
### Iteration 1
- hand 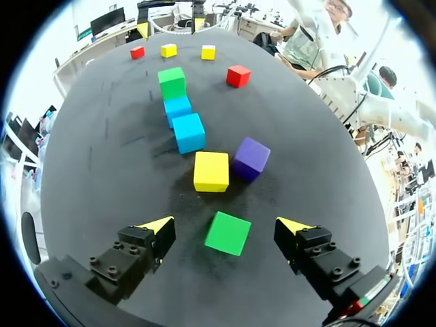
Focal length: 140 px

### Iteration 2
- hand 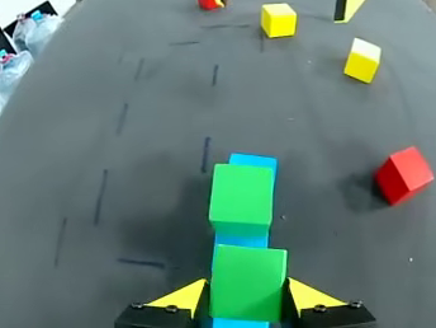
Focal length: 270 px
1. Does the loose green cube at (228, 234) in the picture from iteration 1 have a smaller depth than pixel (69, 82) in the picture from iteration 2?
Yes
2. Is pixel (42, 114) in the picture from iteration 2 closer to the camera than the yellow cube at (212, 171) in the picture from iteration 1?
No
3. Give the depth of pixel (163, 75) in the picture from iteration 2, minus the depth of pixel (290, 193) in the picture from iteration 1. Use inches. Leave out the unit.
4.0
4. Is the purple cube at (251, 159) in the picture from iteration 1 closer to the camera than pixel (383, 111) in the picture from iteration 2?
Yes
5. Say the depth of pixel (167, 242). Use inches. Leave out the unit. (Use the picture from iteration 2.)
7.1
